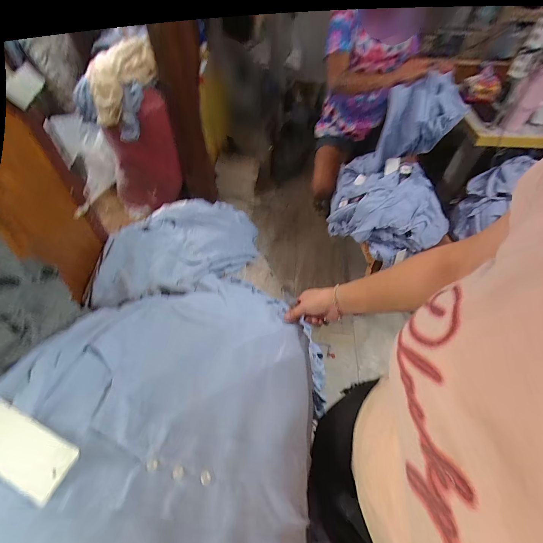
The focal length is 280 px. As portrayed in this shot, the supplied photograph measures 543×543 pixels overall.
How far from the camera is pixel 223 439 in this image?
0.33 metres

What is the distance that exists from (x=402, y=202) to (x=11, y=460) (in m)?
1.16

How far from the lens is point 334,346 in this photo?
1320 millimetres

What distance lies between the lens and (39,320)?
371 mm

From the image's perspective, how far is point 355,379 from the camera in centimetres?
127.7

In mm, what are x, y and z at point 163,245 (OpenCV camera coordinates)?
(-316, -74, 829)

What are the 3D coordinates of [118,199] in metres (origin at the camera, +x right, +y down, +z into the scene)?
(-1.091, -0.511, 2.027)

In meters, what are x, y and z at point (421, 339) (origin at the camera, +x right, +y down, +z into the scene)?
(0.118, 0.054, 0.224)

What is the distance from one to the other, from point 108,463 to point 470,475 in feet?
1.04

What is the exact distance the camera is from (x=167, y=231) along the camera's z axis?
90.5 cm

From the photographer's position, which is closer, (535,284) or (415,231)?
(535,284)

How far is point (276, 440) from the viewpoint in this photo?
1.119ft

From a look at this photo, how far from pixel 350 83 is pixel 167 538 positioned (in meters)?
1.42

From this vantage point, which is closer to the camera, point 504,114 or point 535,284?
point 535,284

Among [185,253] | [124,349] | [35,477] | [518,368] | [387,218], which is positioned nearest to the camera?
[518,368]

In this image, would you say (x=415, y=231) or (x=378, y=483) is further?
(x=415, y=231)

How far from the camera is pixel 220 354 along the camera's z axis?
415 mm

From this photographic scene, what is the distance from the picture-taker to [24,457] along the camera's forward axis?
0.903 feet

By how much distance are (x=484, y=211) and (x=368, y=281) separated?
3.100 ft

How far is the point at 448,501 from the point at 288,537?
185mm

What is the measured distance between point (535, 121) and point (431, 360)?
1.42m

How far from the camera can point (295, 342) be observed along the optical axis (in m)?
0.49

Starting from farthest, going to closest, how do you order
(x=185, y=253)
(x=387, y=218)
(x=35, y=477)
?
(x=387, y=218)
(x=185, y=253)
(x=35, y=477)
